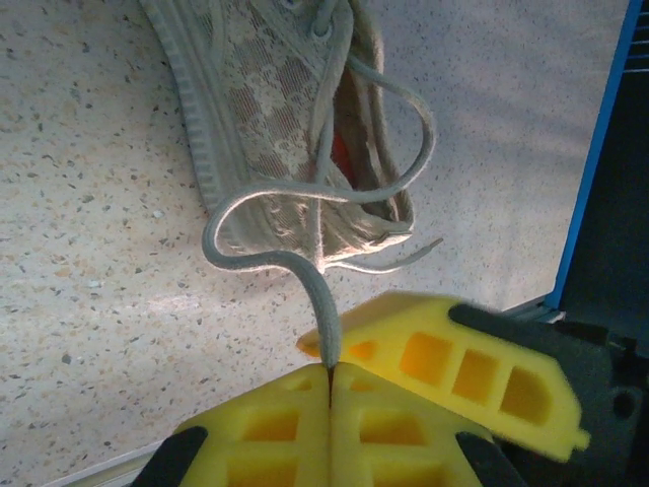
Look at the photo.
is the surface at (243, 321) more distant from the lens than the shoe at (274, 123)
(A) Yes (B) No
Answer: (A) Yes
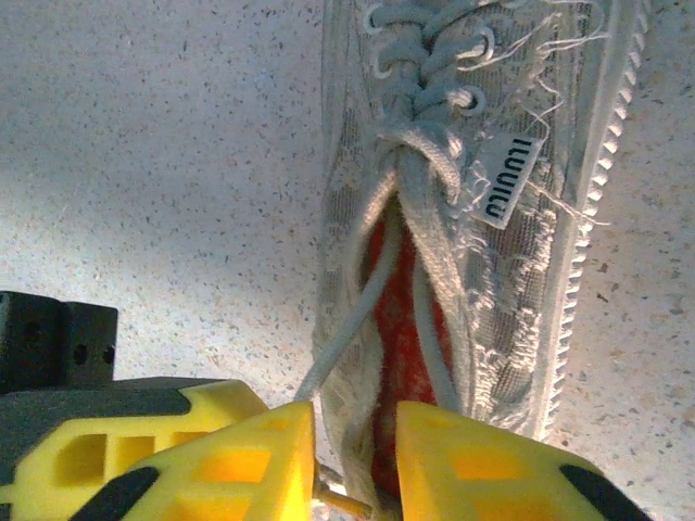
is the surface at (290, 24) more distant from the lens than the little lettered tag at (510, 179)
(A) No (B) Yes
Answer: (B) Yes
